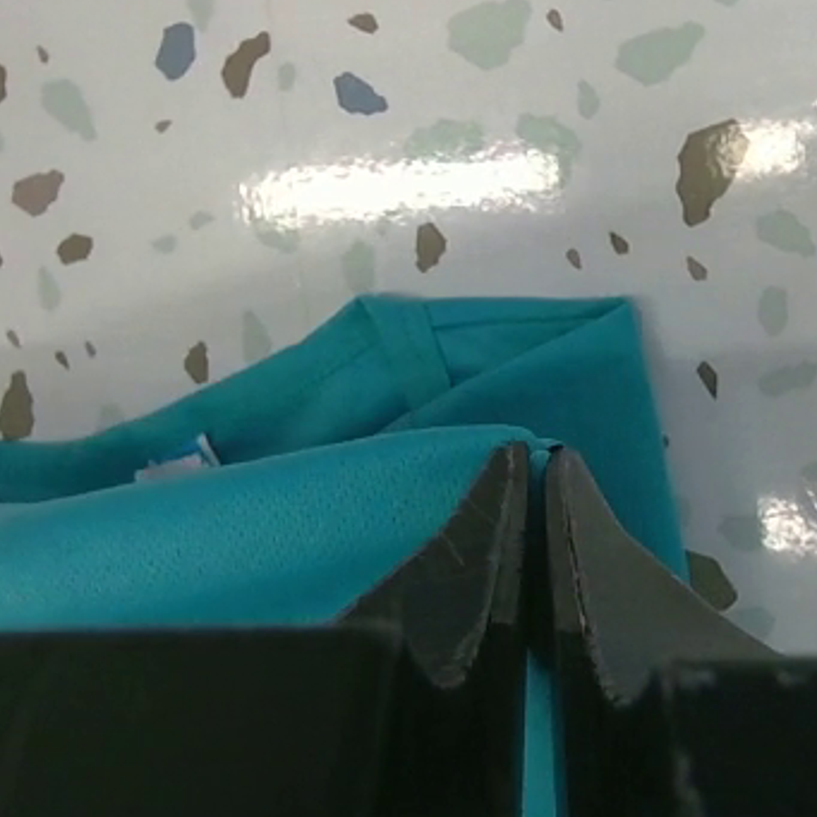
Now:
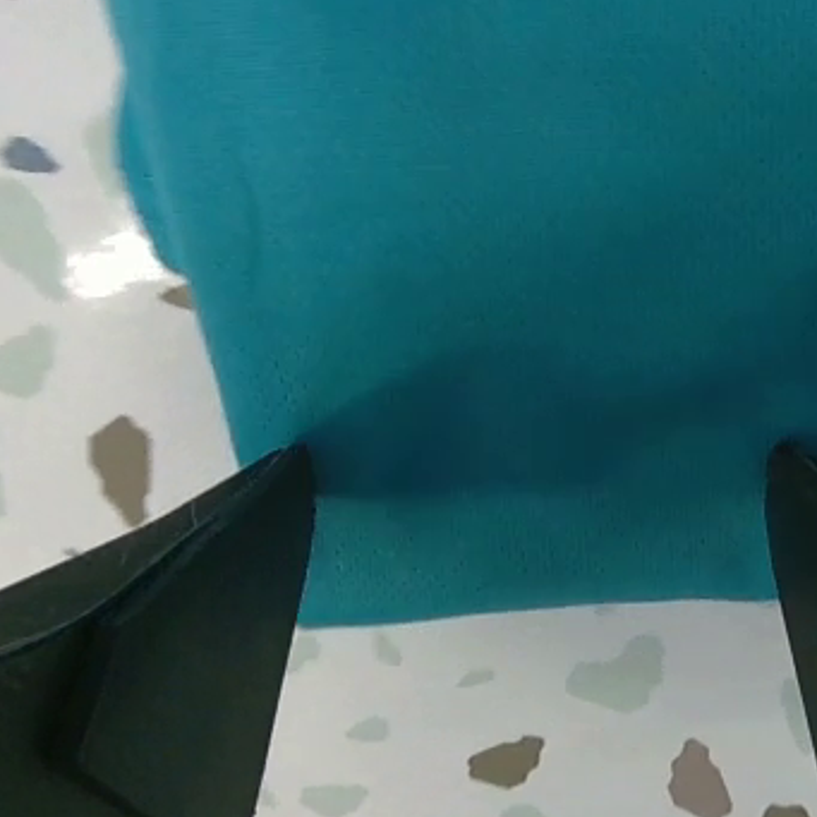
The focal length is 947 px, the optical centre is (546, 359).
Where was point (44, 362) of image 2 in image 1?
[681, 56]
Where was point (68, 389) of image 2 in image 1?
[692, 85]
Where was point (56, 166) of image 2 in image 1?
out of view
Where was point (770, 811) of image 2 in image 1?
out of view
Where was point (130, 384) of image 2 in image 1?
[756, 93]
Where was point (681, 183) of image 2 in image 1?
out of view
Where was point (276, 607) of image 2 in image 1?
on the gripper
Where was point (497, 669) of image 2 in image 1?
out of view
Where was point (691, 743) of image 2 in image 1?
out of view
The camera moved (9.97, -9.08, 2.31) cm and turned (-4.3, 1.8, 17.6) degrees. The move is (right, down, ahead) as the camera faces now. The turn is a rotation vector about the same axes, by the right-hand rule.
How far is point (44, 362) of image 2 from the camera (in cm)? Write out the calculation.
Same point in image 1: (681, 56)
Lens distortion: small
Without the rotation = (681, 56) rotated by (4.3, -1.8, -17.6) degrees = (543, -46)
Shift in x = 543 - 44 = 499 px
Pixels from centre = 543 - 546 = -3 px
Depth = (focal length × move right - pixels from centre × move ahead) / shift = (947 × 9.97 - (-3) × 2.31) / 499 = (9441.59 - (-6.93)) / 499 = 9448.52 / 499 = 18.9 cm
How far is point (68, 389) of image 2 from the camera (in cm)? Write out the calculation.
Same point in image 1: (692, 85)
Lens distortion: small
Without the rotation = (692, 85) rotated by (4.3, -1.8, -17.6) degrees = (563, -20)
Shift in x = 563 - 68 = 495 px
Pixels from centre = 563 - 546 = 17 px
Depth = (focal length × move right - pixels from centre × move ahead) / shift = (947 × 9.97 - 17 × 2.31) / 495 = (9441.59 - 39.27) / 495 = 9402.32 / 495 = 19.0 cm
